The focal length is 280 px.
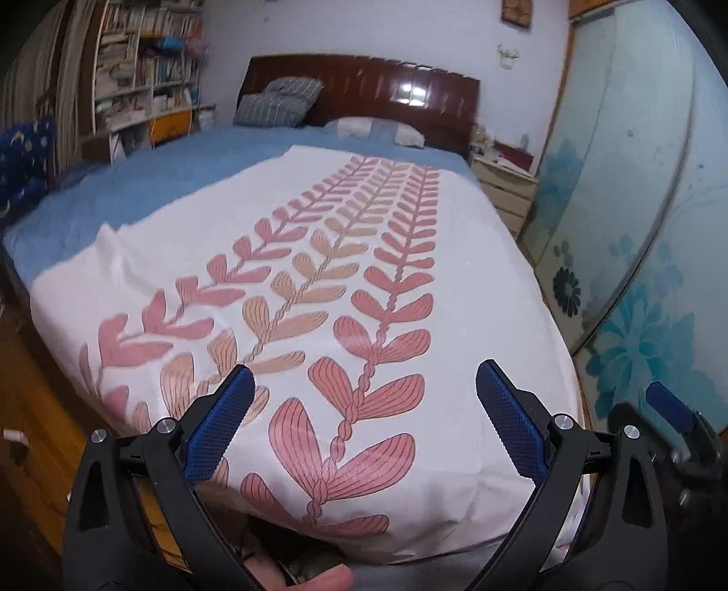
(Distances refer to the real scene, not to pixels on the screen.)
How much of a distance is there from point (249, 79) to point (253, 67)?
0.401 ft

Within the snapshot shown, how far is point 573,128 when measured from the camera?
1229 mm

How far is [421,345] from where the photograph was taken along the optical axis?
0.29 metres

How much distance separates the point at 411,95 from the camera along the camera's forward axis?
1.66 m

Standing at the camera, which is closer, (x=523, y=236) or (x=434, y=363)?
(x=434, y=363)

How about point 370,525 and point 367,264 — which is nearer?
point 370,525

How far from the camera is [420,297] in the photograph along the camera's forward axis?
1.215 ft

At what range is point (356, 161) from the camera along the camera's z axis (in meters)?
1.01

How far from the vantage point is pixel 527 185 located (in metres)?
1.60

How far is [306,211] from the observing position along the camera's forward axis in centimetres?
59.4

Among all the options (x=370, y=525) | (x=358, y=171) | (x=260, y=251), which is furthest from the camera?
(x=358, y=171)

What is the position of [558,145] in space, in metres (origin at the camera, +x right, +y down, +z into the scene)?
(1.409, -1.072, 1.460)

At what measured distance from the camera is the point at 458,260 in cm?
47.8

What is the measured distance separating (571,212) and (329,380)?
5.537 ft

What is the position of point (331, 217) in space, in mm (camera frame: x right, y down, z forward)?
(-70, -162, 583)

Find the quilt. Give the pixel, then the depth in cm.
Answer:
(290, 291), 36.3 cm

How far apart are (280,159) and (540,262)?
1.61 meters

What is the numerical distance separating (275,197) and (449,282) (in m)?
0.47
